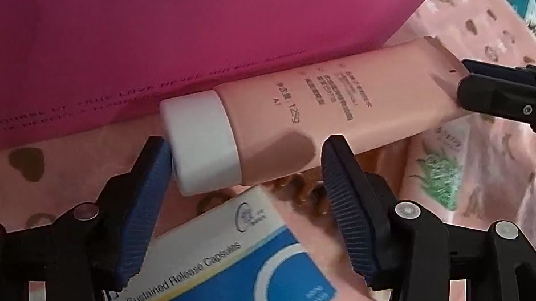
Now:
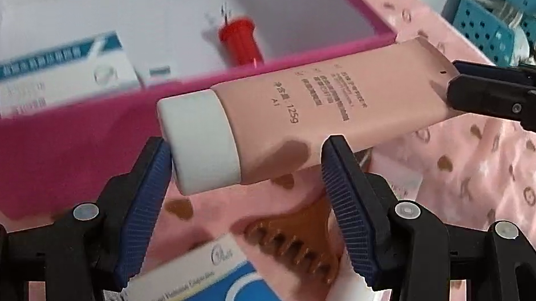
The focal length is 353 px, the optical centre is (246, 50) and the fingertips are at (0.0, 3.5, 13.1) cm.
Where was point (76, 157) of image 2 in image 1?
[42, 49]
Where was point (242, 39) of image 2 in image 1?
out of view
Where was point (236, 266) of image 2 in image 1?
[271, 234]
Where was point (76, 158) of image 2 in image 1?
[42, 49]
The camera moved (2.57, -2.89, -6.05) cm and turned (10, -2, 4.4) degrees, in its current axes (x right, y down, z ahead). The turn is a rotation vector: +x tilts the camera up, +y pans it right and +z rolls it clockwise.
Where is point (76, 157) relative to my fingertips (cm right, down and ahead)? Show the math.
Match in image 1: (42, 49)
Lens distortion: too large to triangulate
Depth ≈ 16.1 cm
Right of the camera ≈ -8.8 cm
Down from the camera ≈ 5.5 cm
Offset = (right, down, depth) - fingertips = (-8.8, 5.5, 16.1) - (0.0, 3.5, 13.1) = (-8.8, 2.0, 3.0) cm
Between the fingers? no
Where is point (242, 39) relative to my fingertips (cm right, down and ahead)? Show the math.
Match in image 1: out of view, so can't triangulate
Depth ≈ 31.9 cm
Right of the camera = (x - centre x) · depth / focal length = (242 - 246) · 31.9 / 353 = -0.4 cm
Down from the camera = (y - centre y) · depth / focal length = (39 - 50) · 31.9 / 353 = -1.0 cm
Offset = (right, down, depth) - fingertips = (-0.4, -1.0, 31.9) - (0.0, 3.5, 13.1) = (-0.4, -4.5, 18.8) cm
Between the fingers? no
